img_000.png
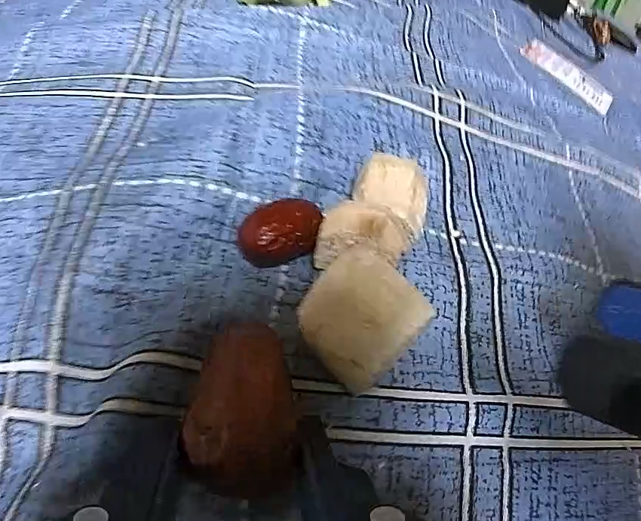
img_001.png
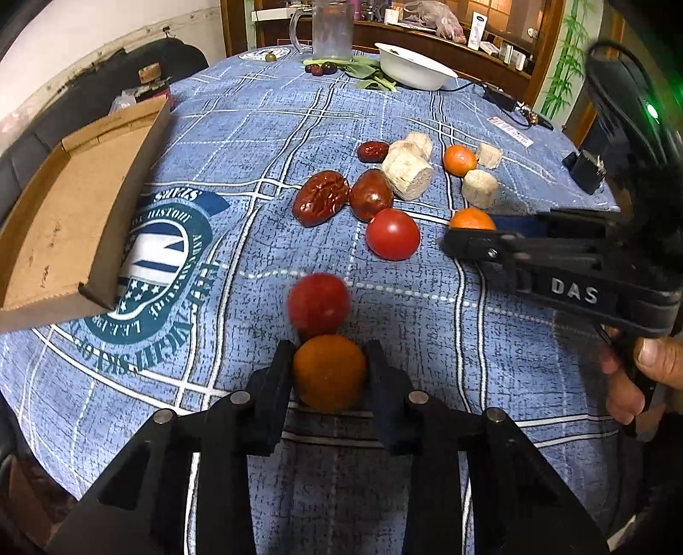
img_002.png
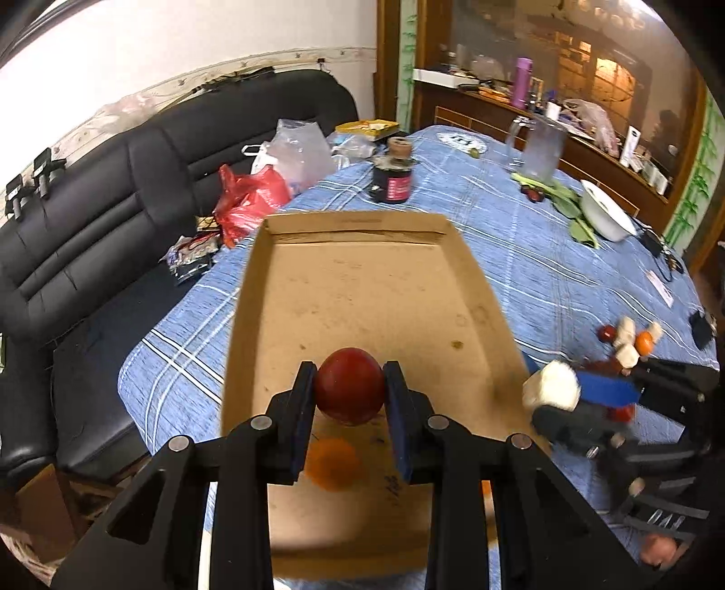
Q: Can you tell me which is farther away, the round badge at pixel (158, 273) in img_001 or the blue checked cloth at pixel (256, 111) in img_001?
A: From the camera's viewpoint, the farther of the round badge at pixel (158, 273) in img_001 and the blue checked cloth at pixel (256, 111) in img_001 is the blue checked cloth.
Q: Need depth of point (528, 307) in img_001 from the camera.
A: The camera sees point (528, 307) in img_001 at a depth of 5.5 inches.
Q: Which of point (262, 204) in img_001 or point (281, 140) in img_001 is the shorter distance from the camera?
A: Of point (262, 204) in img_001 and point (281, 140) in img_001, nearest the camera position is point (262, 204) in img_001.
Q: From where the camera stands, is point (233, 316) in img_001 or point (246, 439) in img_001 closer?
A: Comparing point (233, 316) in img_001 with point (246, 439) in img_001, the nearer to the camera is point (246, 439) in img_001.
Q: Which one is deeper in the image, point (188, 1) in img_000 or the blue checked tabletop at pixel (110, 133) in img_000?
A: Comparing point (188, 1) in img_000 and the blue checked tabletop at pixel (110, 133) in img_000, the more distant object is point (188, 1) in img_000.
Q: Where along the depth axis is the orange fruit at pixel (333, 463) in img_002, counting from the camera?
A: The orange fruit at pixel (333, 463) in img_002 sits 5.4 inches from the camera.
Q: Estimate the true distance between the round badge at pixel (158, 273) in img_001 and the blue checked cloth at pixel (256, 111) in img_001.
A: The round badge at pixel (158, 273) in img_001 and the blue checked cloth at pixel (256, 111) in img_001 sit about 9.2 inches from each other.
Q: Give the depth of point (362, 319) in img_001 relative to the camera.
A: Seen from the camera, point (362, 319) in img_001 lies at a depth of 5.3 inches.
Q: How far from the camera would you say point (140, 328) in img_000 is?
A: The camera is separated from point (140, 328) in img_000 by 5.2 inches.
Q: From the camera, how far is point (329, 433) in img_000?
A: Point (329, 433) in img_000 is at a depth of 5.1 inches.
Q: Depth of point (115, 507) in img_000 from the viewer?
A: The depth at point (115, 507) in img_000 is 2.8 inches.
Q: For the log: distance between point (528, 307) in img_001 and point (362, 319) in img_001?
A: Straight-line distance, point (528, 307) in img_001 to point (362, 319) in img_001: 4.6 inches.
